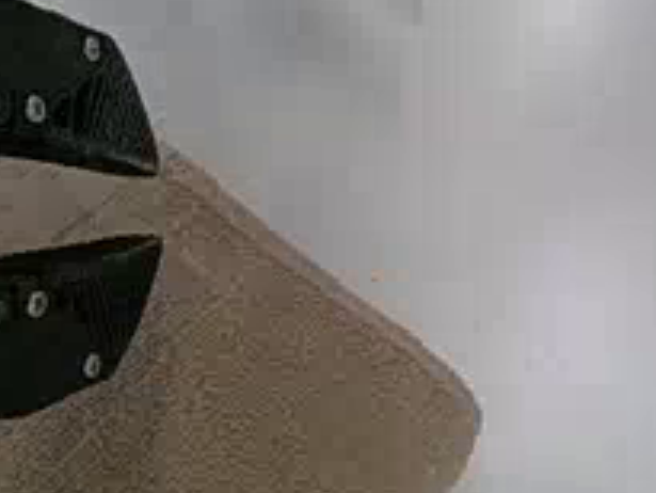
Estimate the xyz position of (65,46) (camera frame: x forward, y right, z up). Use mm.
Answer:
(165, -61, 47)

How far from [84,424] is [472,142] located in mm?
246

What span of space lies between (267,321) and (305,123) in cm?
12.7

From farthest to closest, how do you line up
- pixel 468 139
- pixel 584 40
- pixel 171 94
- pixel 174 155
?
1. pixel 584 40
2. pixel 468 139
3. pixel 171 94
4. pixel 174 155

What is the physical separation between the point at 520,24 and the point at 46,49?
369 millimetres

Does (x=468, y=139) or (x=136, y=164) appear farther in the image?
(x=468, y=139)

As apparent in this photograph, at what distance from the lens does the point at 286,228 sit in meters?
0.301

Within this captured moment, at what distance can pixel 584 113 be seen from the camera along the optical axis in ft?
1.401

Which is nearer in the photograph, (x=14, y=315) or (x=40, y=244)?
(x=14, y=315)

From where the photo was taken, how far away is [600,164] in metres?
0.406

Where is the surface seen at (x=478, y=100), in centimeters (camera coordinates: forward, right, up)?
(39.3, 8.8, 8.5)

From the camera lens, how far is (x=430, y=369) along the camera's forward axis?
0.253 meters

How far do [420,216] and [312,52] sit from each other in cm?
10.7

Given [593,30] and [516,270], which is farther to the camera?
[593,30]

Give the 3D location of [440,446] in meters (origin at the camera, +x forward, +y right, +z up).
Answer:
(0.238, 0.039, -0.068)

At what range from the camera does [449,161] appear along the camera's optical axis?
14.15 inches

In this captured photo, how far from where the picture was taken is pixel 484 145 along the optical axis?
37.6 centimetres

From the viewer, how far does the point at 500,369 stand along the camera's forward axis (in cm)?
30.3

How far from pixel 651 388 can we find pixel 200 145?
0.241 metres

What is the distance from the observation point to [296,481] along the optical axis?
8.65 inches

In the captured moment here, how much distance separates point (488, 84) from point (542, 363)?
6.96 inches

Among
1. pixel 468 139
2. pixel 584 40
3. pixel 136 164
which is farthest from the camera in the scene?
pixel 584 40

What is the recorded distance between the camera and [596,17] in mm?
500
